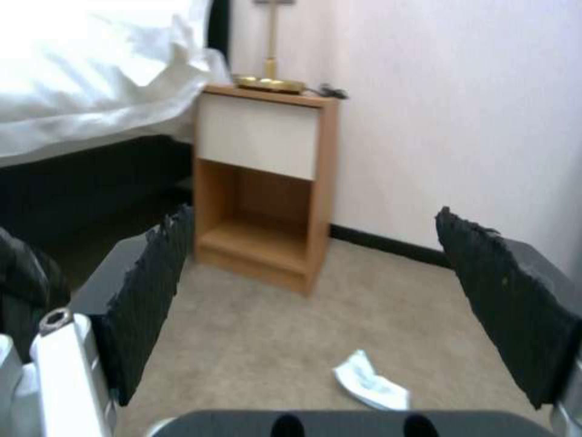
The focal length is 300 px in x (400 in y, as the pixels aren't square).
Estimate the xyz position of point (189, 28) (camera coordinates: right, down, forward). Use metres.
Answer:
(-0.263, -0.369, 0.755)

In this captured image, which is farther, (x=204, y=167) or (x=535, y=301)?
(x=204, y=167)

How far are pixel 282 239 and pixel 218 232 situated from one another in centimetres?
21.7

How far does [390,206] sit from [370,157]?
0.158 m

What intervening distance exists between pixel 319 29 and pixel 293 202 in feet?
1.552

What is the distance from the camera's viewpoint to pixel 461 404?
24.78 inches

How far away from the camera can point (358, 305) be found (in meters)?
0.873

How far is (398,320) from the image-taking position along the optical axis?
83.1cm

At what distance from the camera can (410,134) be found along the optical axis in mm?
1026

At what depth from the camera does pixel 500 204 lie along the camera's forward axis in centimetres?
98.4

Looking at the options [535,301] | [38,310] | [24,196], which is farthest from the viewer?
[24,196]

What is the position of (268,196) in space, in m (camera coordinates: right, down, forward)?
(-0.090, -0.068, 1.163)

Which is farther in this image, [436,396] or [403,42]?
[403,42]

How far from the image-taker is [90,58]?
22.77 inches

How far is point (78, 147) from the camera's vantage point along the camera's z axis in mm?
615

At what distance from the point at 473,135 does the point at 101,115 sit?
105.4 cm

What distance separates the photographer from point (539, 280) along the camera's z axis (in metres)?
0.078

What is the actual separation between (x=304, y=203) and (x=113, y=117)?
658 mm

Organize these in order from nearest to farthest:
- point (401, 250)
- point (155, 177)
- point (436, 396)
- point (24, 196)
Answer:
point (24, 196)
point (436, 396)
point (155, 177)
point (401, 250)

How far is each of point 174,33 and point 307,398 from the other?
679mm

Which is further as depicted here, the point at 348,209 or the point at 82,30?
the point at 348,209

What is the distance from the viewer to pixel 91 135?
594mm

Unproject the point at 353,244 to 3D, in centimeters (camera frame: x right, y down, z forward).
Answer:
(24.6, 7.4, 118.0)
